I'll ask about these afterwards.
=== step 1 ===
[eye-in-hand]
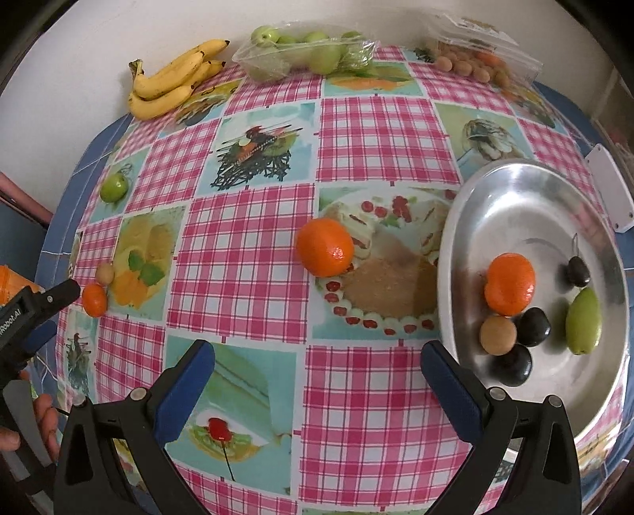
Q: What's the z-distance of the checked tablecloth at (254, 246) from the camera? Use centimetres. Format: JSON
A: {"answer_cm": 18}
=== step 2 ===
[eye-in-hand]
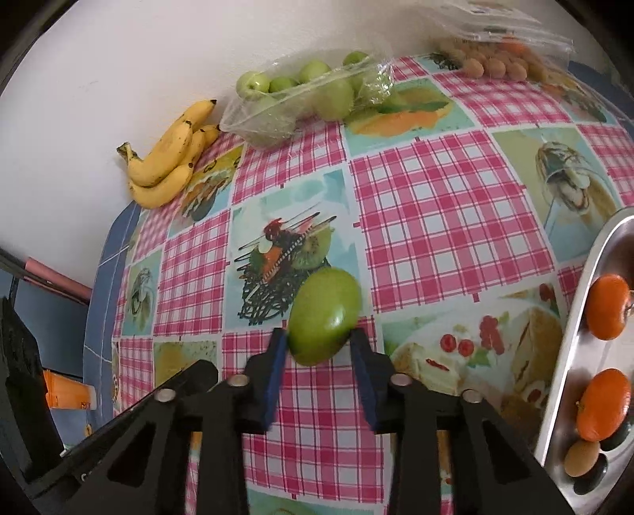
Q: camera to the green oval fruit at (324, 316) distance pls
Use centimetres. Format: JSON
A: {"answer_cm": 11}
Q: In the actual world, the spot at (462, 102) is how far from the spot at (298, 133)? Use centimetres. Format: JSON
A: {"answer_cm": 17}
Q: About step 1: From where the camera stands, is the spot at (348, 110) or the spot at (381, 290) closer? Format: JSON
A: {"answer": "spot at (381, 290)"}
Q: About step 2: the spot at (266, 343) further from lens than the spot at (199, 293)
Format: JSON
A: {"answer": false}
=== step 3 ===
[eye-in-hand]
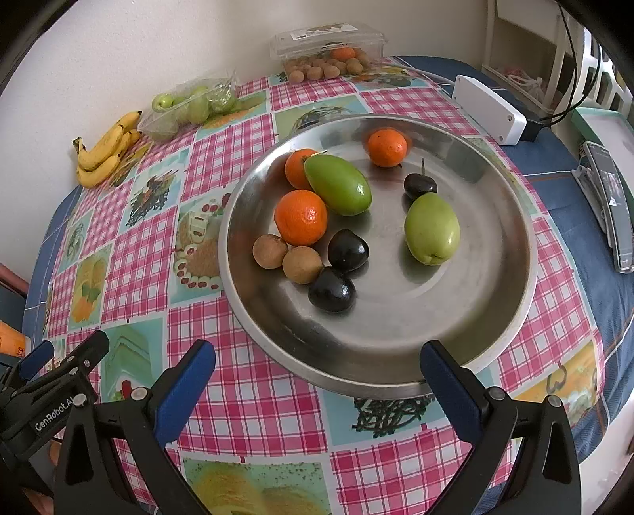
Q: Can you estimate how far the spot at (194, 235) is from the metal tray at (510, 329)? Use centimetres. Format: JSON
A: {"answer_cm": 26}
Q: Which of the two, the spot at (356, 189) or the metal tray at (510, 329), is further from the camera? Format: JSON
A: {"answer": "spot at (356, 189)"}
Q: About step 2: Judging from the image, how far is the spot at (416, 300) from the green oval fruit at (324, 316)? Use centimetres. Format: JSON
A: {"answer_cm": 6}
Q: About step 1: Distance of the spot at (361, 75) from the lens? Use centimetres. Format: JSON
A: {"answer_cm": 23}
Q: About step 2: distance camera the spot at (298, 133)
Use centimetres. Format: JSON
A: {"answer_cm": 22}
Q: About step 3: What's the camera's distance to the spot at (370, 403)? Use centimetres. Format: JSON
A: {"answer_cm": 13}
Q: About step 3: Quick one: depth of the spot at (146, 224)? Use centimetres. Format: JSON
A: {"answer_cm": 24}
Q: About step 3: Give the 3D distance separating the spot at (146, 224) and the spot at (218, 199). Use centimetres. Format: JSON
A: {"answer_cm": 11}
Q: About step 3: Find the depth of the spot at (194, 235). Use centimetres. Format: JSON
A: {"answer_cm": 22}
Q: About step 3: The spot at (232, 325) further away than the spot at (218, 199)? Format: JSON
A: {"answer": false}
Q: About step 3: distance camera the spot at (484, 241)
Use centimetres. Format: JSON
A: {"answer_cm": 16}
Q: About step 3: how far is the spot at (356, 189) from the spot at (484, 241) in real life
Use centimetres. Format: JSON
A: {"answer_cm": 11}
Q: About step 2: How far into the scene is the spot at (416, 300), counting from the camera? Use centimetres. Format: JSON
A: {"answer_cm": 13}
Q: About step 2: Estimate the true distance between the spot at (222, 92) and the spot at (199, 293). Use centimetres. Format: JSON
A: {"answer_cm": 30}
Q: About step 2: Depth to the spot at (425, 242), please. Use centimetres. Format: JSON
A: {"answer_cm": 14}
